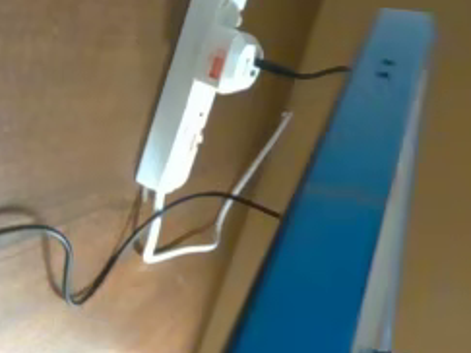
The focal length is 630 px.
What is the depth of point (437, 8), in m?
0.845
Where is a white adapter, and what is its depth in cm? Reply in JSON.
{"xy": [216, 51], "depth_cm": 48.6}
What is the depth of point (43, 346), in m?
0.489
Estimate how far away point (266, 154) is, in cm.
91.1
